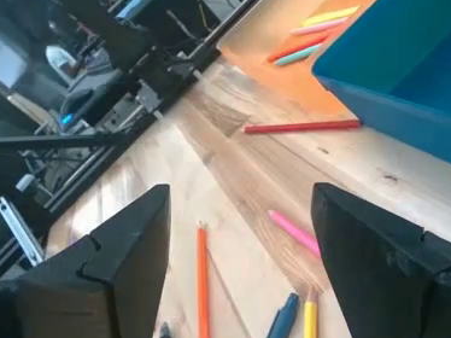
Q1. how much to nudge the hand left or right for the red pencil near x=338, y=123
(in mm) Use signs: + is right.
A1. +110

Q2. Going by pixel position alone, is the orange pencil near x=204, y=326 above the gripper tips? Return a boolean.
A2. false

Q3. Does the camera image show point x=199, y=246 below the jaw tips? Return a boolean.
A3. true

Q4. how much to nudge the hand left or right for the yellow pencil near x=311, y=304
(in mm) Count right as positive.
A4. +57

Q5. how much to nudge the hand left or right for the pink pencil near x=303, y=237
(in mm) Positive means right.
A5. +63

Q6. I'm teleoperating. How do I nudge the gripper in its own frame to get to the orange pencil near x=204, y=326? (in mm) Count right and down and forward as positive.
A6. (-11, +191, +132)

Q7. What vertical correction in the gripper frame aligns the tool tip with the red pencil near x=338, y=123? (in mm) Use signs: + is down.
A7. +64

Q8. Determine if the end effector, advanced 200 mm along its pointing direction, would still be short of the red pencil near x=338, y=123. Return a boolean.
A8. true

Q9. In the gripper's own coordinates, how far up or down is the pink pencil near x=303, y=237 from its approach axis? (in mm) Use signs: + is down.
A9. +123

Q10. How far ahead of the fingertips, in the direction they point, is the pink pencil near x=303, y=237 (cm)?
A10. 15.2

